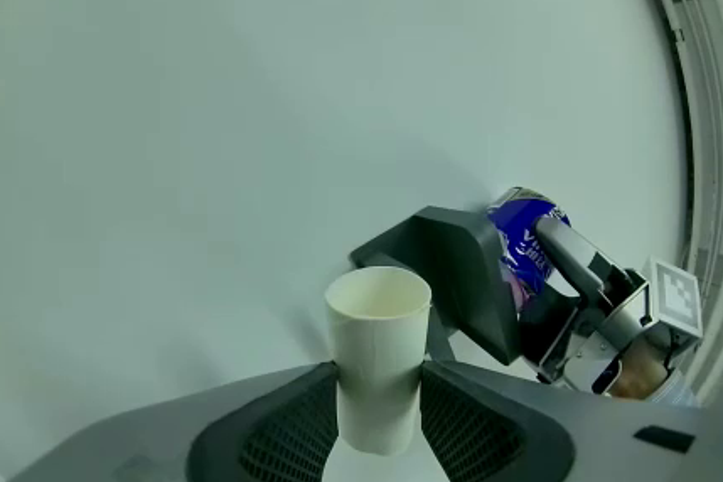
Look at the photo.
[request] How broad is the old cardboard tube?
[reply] 34 mm
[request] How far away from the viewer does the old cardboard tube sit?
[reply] 85 mm
